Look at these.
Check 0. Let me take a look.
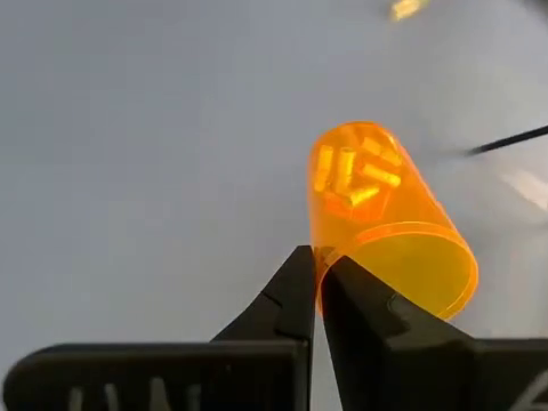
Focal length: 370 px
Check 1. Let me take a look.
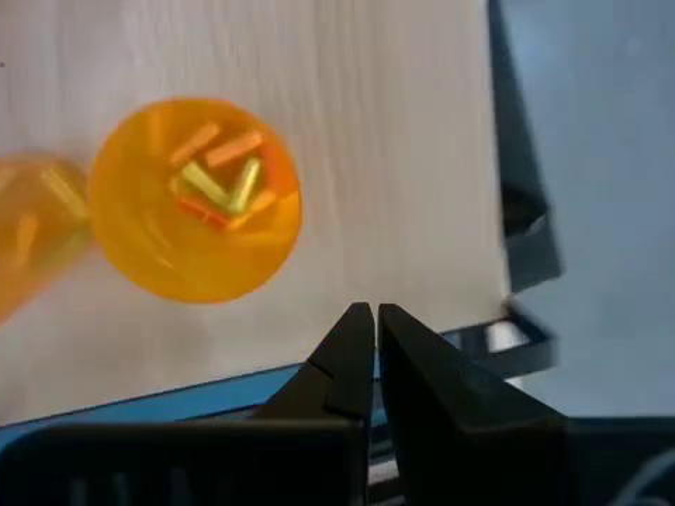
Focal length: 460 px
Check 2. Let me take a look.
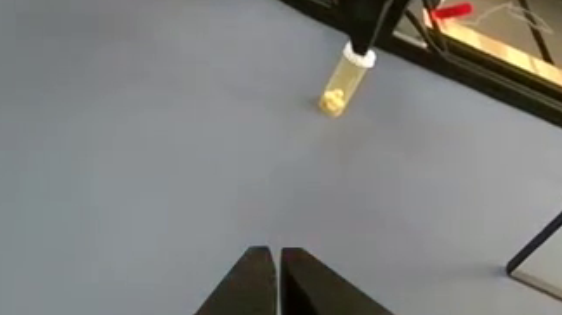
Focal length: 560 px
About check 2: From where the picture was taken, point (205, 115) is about 44.3 centimetres away.
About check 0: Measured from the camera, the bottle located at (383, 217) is 10.7 centimetres away.
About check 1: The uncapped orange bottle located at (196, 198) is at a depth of 13.9 centimetres.
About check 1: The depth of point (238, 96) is 15.0 centimetres.
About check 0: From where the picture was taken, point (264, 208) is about 36.1 centimetres away.
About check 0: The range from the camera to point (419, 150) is 43.0 centimetres.
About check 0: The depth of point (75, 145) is 31.6 centimetres.
